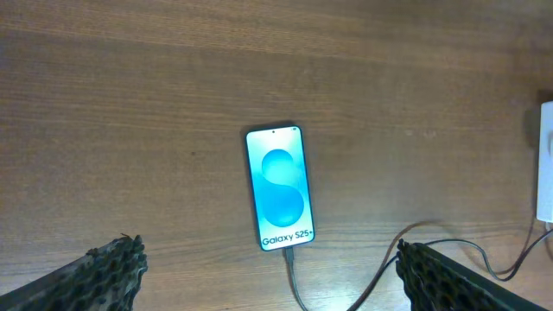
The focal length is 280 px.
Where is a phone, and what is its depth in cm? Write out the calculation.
Position in the image: (277, 165)
Endpoints: (272, 128), (288, 246)
Size in the image = sqrt((288 - 272)^2 + (246 - 128)^2) = 119 px
True size: about 15.7 cm
Distance = focal length * true size / size in the image = 280 * 15.7 / 119 = 36.9 cm
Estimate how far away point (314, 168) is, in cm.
38.7
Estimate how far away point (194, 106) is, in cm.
34.9
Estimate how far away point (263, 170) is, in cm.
36.1
